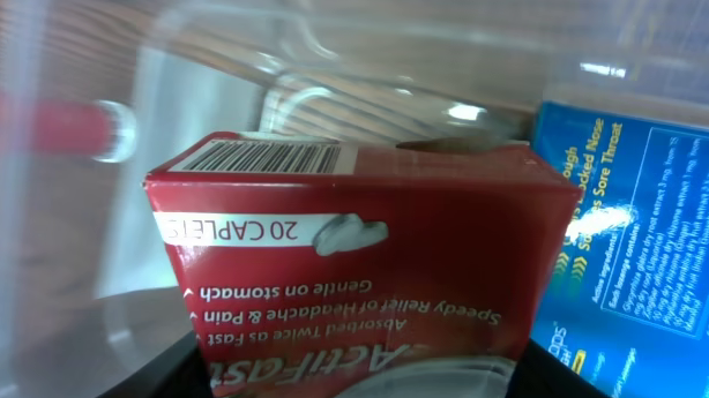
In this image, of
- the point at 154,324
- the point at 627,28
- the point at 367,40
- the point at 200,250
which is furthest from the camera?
the point at 154,324

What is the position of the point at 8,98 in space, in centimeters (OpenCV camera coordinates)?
(-22.3, -6.5, 23.8)

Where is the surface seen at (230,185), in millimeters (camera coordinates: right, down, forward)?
(-18, -2, 55)

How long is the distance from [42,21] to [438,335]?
28.9cm

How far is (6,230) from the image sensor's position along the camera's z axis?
9.80 inches

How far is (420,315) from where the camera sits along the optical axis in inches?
2.67

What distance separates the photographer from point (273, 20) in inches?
6.92

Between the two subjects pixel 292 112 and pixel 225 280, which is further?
pixel 292 112

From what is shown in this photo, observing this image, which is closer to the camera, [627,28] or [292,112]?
[627,28]

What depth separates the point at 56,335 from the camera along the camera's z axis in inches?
9.51

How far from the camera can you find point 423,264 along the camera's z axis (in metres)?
0.063

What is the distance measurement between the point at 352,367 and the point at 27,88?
27.9 centimetres

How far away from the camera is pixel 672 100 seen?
0.130m

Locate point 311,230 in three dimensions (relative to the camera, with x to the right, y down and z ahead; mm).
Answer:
(-7, 5, 60)

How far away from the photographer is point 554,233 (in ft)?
0.201

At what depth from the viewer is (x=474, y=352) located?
0.071m

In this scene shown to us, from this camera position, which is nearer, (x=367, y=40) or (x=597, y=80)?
(x=597, y=80)

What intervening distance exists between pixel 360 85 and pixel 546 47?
0.075 m

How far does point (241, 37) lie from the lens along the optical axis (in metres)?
0.182

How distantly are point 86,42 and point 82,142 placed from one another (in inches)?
2.46

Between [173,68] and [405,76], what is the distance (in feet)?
0.407

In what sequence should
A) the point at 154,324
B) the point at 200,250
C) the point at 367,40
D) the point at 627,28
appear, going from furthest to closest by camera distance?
the point at 154,324, the point at 367,40, the point at 627,28, the point at 200,250

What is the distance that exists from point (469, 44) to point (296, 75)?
0.255 feet
